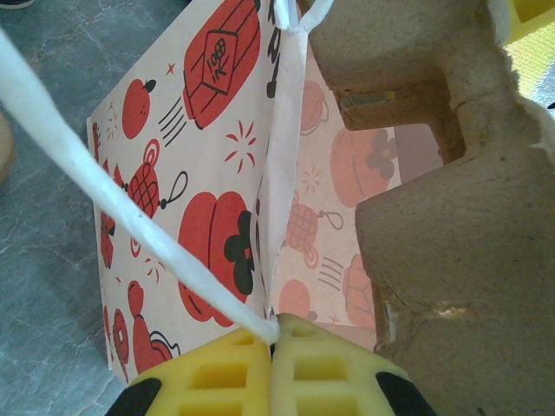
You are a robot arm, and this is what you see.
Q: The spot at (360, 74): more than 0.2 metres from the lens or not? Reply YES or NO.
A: NO
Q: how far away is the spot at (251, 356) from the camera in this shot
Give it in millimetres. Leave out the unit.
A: 70
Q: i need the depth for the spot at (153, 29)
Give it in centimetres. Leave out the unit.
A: 34.8
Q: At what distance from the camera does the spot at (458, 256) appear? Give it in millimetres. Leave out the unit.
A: 70
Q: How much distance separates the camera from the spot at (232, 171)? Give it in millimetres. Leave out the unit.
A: 124
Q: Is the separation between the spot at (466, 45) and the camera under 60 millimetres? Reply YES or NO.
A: NO
